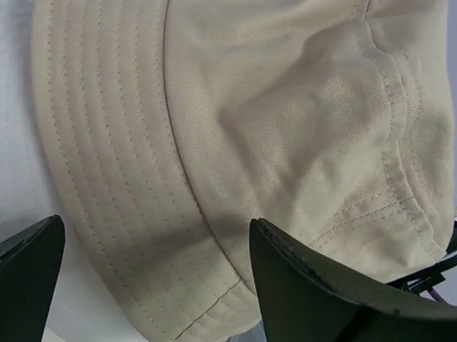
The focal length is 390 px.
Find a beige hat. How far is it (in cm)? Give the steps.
Location: (273, 89)
Edges: (44, 148), (452, 144)
Size in the image = √((452 - 44)² + (148 - 144)²) = 408 px
Physical size ≈ 15.8 cm
Depth = focal length × physical size / size in the image = 390 × 15.8 / 408 = 15.1 cm
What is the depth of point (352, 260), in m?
0.160
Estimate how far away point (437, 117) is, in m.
0.146
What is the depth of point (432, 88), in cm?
14.6
